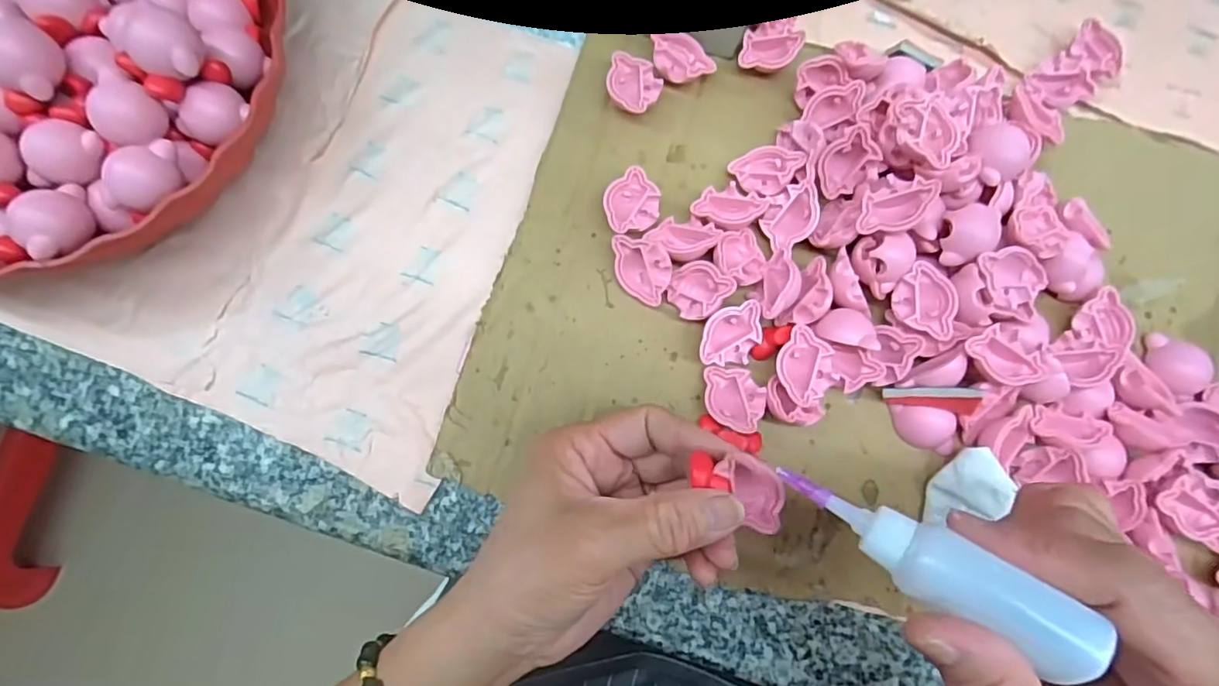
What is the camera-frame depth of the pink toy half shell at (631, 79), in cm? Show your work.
Edge pixels: (606, 73), (661, 92)
Physical size across the line of sight ≈ 3.1 cm
Size in pixels = √((661 - 606)² + (92 - 73)²) = 58 px
Focal length ≈ 590 px
Distance from the camera = focal length · physical size / size in pixels = 590 · 3.1 / 58 = 31.5 cm
